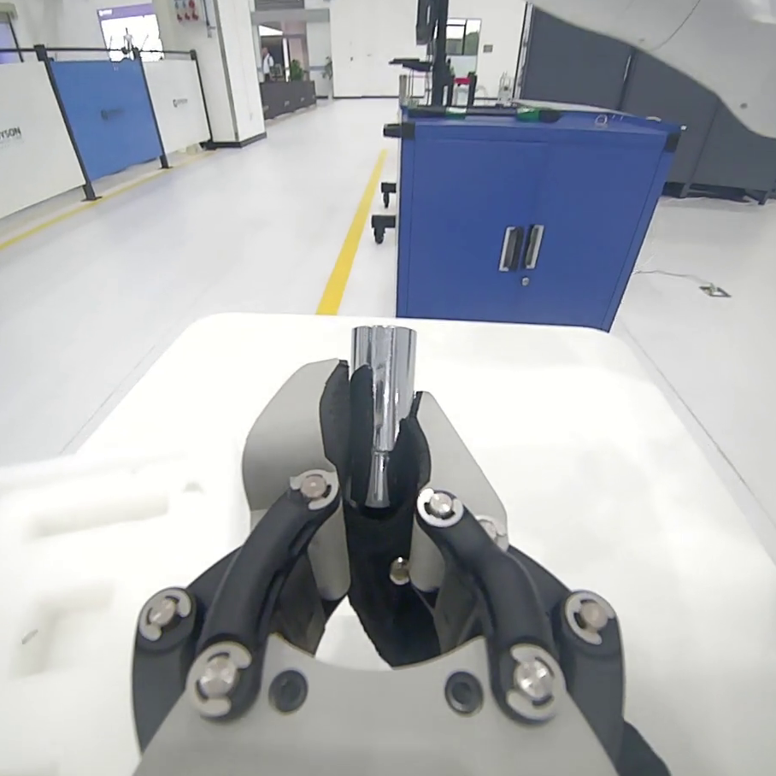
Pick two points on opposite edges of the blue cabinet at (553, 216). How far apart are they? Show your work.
Physical span ≈ 62.1 cm
Edge pixels: (400, 207), (648, 223)
Apparent span = √((648 - 400)² + (223 - 207)²) = 249 px
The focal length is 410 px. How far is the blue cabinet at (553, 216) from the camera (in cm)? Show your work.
Distance from the camera = focal length × physical span / apparent span = 410 × 62.1 / 249 = 102.3 cm
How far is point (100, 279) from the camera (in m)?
2.197
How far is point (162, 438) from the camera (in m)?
0.399
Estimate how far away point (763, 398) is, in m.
1.490
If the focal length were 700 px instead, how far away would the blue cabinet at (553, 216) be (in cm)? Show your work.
Distance from the camera = focal length × physical span / apparent span = 700 × 62.1 / 249 = 174.6 cm
